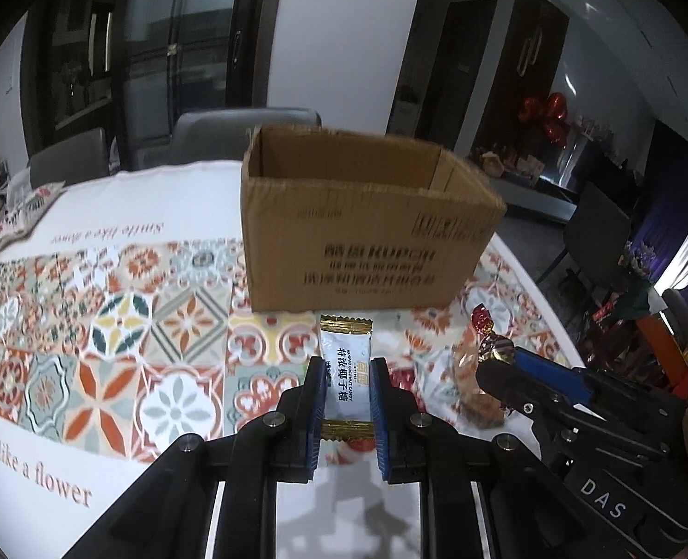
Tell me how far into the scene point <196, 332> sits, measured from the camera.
Looks like 25.4 cm.

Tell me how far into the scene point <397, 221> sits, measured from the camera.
Looks like 22.0 cm.

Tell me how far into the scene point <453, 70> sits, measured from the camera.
Looks like 226.6 cm.

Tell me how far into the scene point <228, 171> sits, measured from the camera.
Looks like 51.5 cm.

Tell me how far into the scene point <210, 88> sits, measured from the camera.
Looks like 103.9 cm.

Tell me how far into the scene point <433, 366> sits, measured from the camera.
Looks like 26.9 cm.

